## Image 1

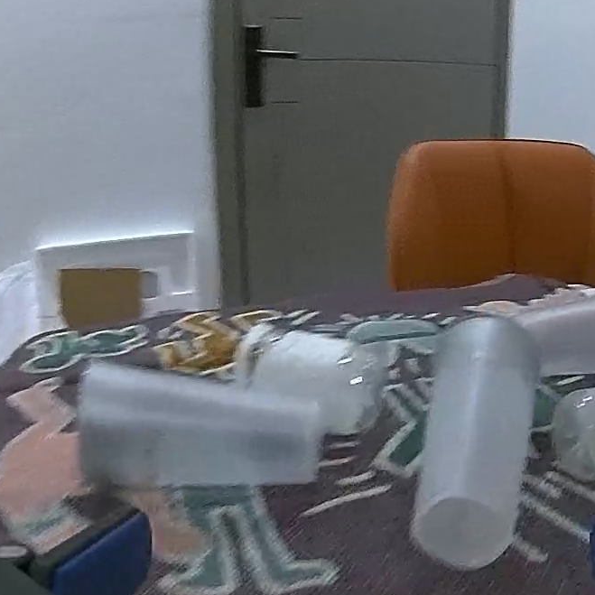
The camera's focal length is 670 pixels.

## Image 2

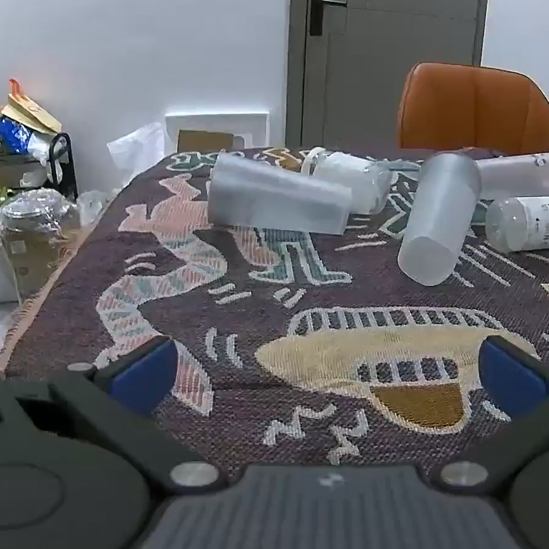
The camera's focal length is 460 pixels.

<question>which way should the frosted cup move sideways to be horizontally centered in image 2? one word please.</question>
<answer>Left</answer>
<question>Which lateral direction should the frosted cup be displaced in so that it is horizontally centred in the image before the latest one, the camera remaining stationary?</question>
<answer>Right</answer>
